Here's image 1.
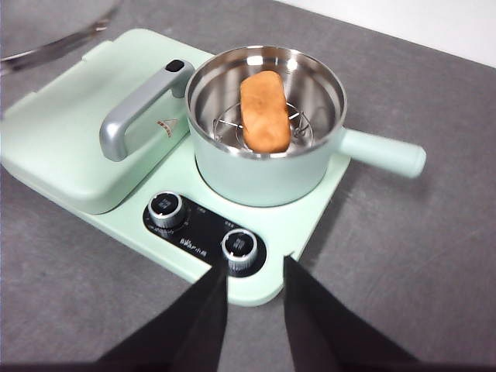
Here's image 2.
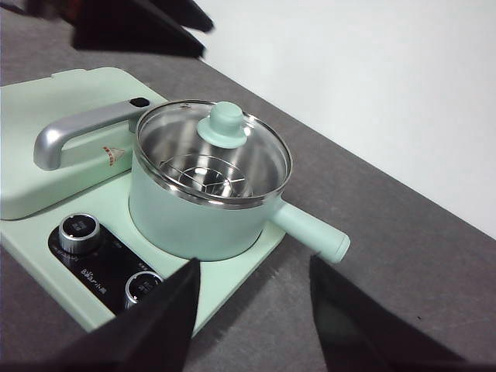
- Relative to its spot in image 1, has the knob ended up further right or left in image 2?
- Left
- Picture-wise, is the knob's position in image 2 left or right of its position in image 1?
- Left
